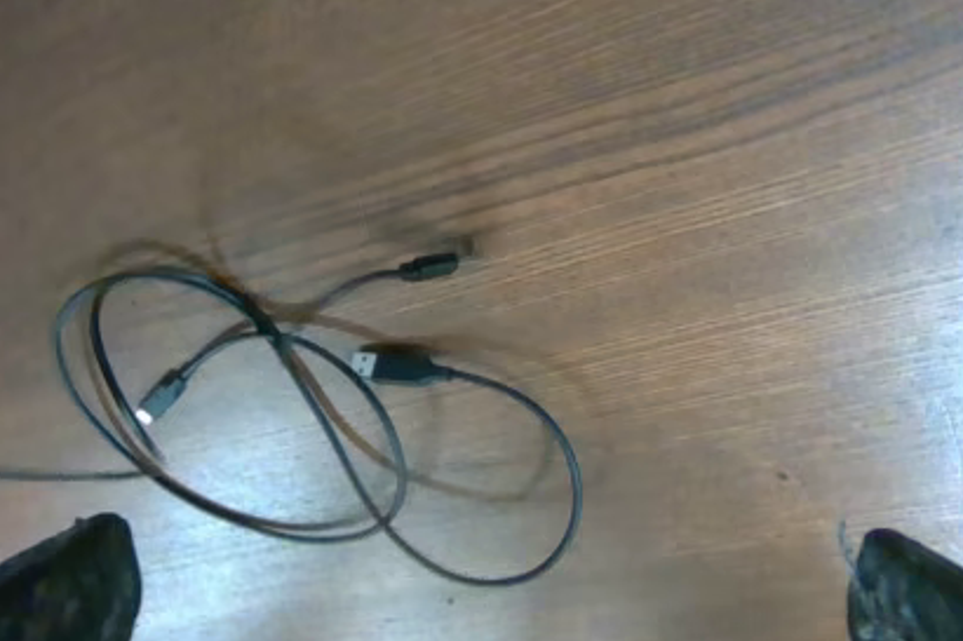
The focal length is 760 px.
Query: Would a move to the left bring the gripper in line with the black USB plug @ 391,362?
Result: yes
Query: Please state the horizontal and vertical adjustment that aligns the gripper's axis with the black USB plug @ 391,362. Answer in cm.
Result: left 5.1; down 10.5
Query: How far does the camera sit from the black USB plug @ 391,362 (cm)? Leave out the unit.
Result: 34.4
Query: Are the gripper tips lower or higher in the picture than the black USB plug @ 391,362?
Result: lower
